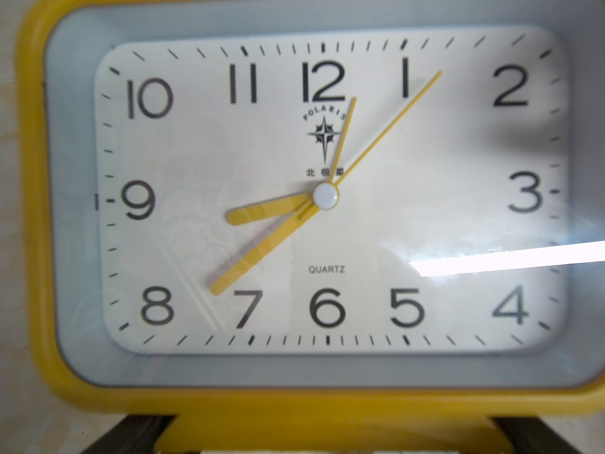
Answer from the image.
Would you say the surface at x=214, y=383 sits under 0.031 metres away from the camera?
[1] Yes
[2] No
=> 2
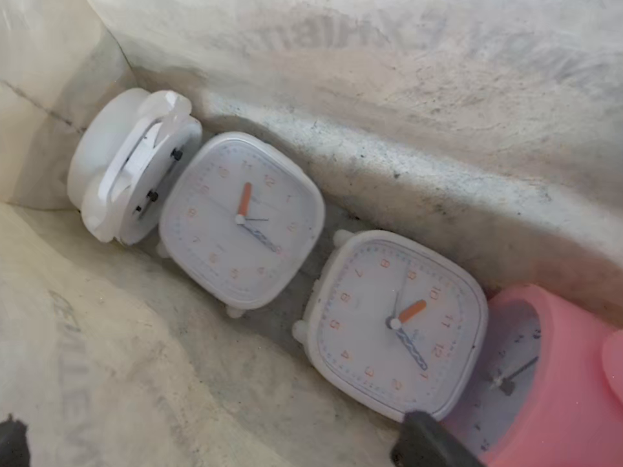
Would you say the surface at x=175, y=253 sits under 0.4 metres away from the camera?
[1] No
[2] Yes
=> 2
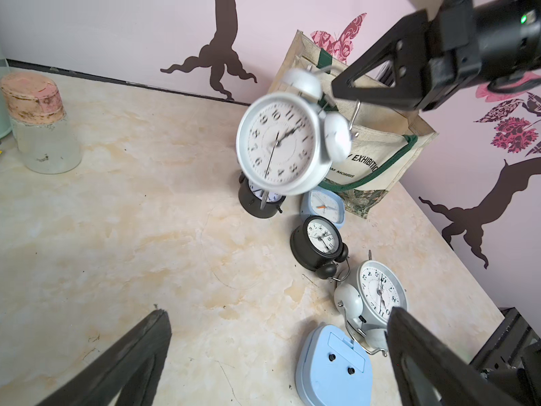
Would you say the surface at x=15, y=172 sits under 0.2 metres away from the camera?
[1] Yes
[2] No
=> 2
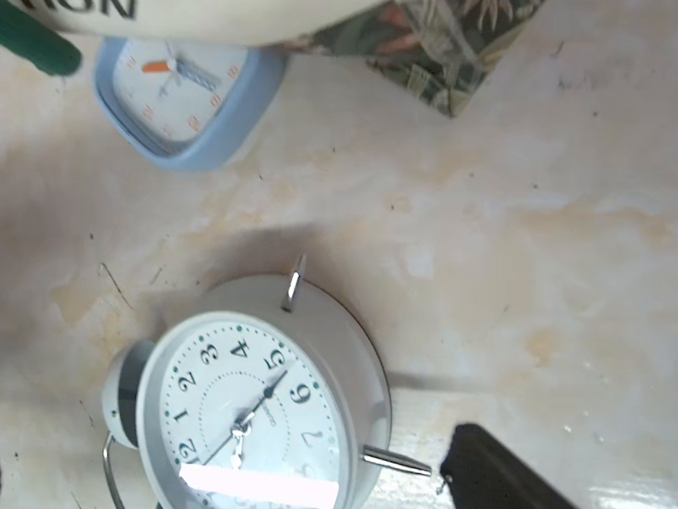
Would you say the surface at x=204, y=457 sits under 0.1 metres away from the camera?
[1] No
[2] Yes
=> 1
